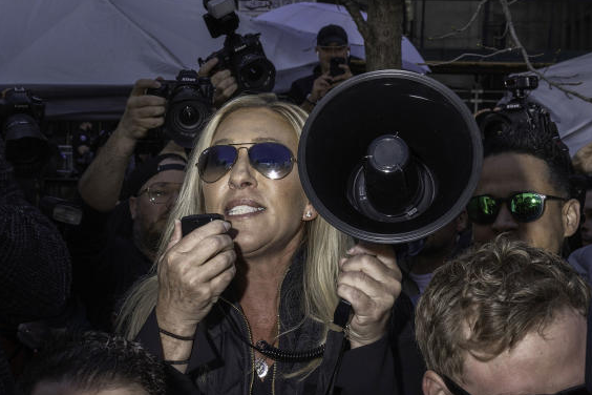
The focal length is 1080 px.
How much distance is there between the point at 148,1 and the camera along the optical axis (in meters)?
9.49

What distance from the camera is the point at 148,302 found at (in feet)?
9.71

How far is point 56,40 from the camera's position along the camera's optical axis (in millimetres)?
8673

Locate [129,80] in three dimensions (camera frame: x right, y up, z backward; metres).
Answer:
(-1.30, 0.91, -8.33)

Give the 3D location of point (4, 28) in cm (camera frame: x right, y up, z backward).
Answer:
(-238, 138, -866)

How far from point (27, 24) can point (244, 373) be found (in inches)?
261

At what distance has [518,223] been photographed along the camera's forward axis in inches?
155

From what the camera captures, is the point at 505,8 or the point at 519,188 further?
the point at 505,8

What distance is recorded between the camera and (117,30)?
8766 millimetres

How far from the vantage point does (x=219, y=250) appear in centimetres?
254

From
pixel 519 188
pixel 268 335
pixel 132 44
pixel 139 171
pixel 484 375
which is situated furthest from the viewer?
pixel 132 44

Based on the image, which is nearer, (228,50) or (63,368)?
(63,368)

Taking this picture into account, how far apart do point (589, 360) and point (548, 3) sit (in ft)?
101

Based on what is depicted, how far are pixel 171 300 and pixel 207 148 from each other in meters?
0.65

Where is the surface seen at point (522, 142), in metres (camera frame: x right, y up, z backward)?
(0.87, 0.21, -4.23)

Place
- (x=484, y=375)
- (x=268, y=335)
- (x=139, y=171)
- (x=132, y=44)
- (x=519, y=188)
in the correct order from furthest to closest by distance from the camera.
1. (x=132, y=44)
2. (x=139, y=171)
3. (x=519, y=188)
4. (x=268, y=335)
5. (x=484, y=375)

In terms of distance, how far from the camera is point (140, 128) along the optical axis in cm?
401

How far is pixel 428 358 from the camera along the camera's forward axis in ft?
8.49

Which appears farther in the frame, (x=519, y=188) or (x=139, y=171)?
(x=139, y=171)

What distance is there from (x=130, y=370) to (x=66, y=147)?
15.4 feet

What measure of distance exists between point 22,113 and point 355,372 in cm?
233

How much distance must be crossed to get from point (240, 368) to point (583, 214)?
308 cm

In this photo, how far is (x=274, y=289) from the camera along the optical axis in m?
2.99
